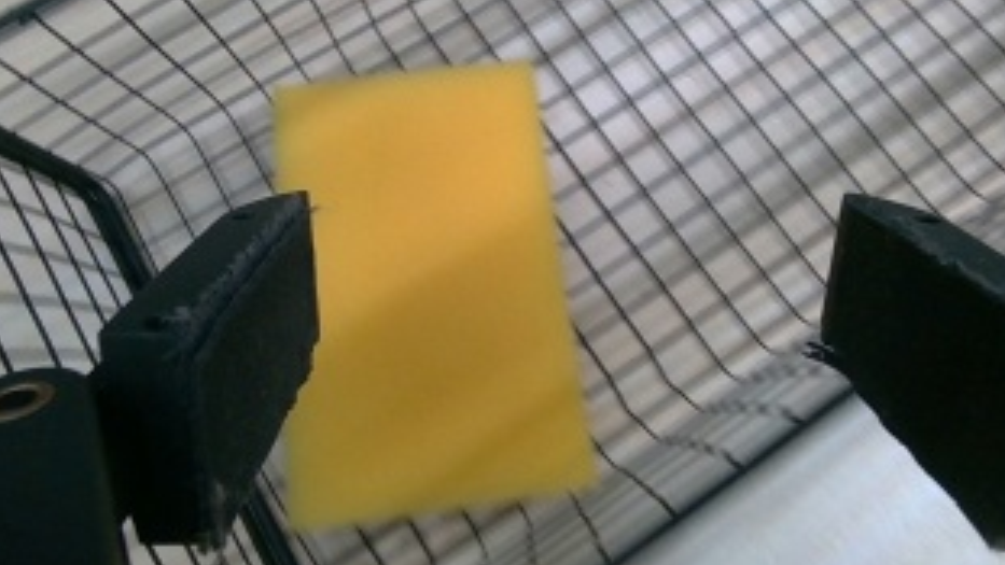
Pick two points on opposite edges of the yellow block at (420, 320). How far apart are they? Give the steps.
Actual size ≈ 10.7 cm
Edges: (390, 75), (444, 507)
Size in the image = √((444 − 390)² + (507 − 75)²) = 435 px
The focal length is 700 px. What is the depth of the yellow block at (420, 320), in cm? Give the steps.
Depth = focal length × actual size / size in the image = 700 × 10.7 / 435 = 17.2 cm
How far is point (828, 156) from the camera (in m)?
0.208
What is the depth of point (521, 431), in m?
0.162
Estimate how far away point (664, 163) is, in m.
0.209
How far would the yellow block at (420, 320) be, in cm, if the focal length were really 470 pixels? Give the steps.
Depth = focal length × actual size / size in the image = 470 × 10.7 / 435 = 11.6 cm
